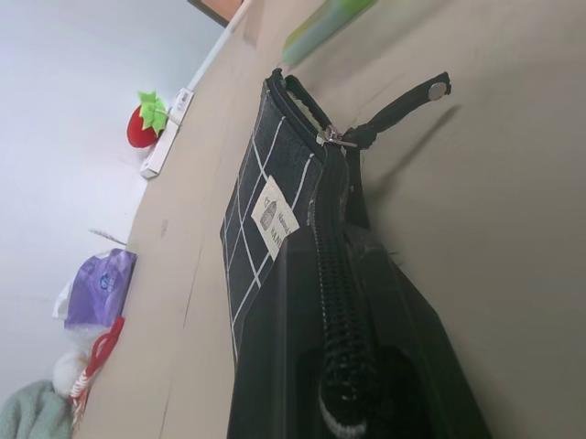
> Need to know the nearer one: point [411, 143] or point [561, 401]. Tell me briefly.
Point [561, 401], I think.
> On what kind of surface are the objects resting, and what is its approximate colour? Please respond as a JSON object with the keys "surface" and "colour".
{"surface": "tabletop", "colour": "beige"}
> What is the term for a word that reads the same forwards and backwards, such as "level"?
Such a word is called a palindrome.
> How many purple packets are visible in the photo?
One purple packet
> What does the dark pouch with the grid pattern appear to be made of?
The pouch appears to be made of woven fabric.
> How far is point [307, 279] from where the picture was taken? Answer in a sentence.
It's roughly 6.8 centimetres from the lens.
